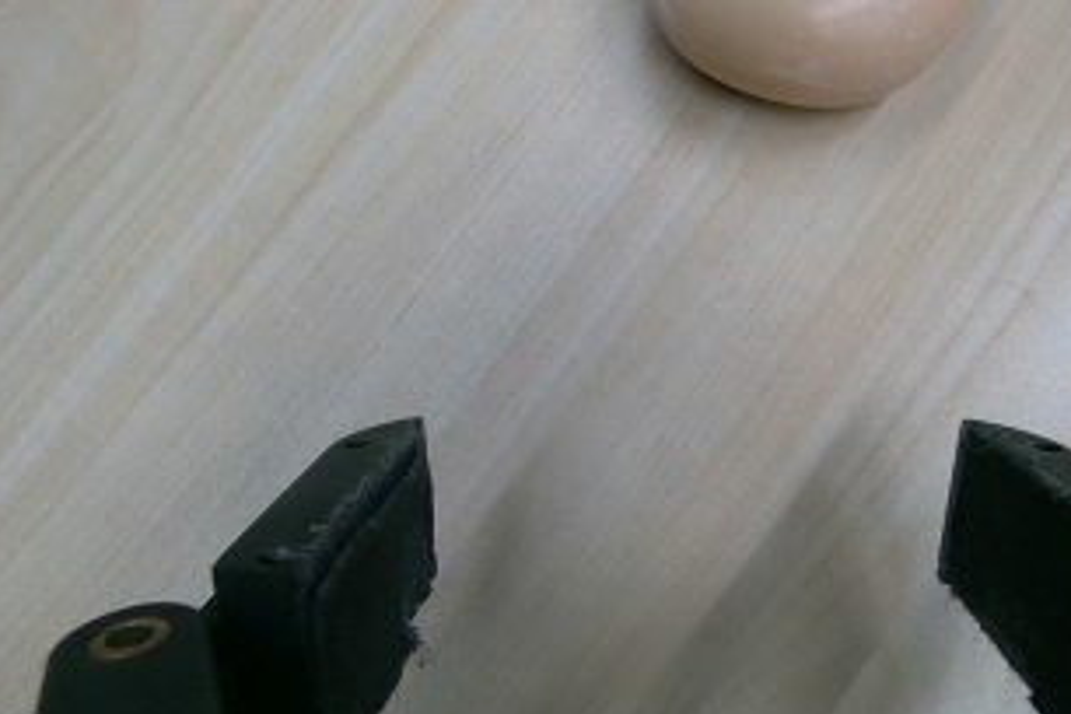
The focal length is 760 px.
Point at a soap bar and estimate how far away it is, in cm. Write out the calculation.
Position in the image: (810, 54)
Opposite edges: (684, 54), (936, 54)
Span in pixels = 936 - 684 = 252 px
Physical span: about 4.0 cm
Distance = focal length * physical span / span in pixels = 760 * 4.0 / 252 = 12.1 cm
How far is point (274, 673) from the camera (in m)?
0.066
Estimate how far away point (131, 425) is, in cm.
12.7
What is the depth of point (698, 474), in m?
0.123
